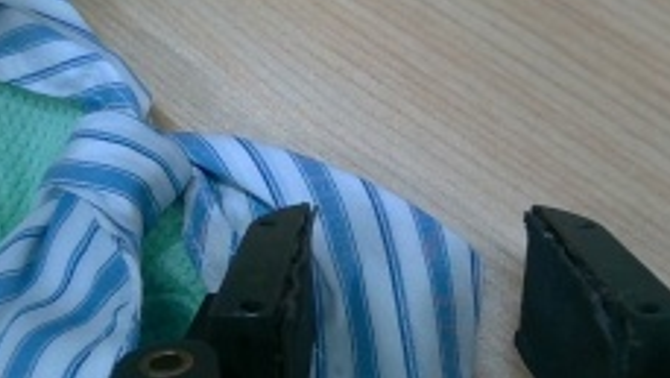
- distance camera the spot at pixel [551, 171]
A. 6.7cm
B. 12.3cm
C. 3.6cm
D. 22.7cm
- B
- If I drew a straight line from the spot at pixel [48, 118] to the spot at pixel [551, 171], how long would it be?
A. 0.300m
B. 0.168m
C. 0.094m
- C
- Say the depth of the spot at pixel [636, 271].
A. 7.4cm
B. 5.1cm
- A
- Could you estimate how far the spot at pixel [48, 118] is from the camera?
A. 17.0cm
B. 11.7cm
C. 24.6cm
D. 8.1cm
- B
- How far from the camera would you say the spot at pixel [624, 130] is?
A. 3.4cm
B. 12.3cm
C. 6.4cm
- B
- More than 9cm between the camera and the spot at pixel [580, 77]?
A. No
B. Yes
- B
